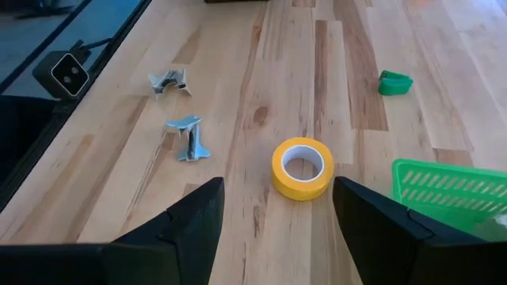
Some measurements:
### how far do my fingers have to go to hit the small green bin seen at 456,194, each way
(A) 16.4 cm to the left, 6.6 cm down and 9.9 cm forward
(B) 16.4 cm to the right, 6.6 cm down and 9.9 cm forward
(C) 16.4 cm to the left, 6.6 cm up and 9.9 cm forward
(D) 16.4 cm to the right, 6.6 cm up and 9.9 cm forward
B

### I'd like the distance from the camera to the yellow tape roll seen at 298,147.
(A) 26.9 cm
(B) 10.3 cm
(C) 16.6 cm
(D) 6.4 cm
A

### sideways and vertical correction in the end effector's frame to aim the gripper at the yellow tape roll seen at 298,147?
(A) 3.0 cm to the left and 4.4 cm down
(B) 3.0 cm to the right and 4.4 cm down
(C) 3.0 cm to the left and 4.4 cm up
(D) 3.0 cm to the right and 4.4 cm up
B

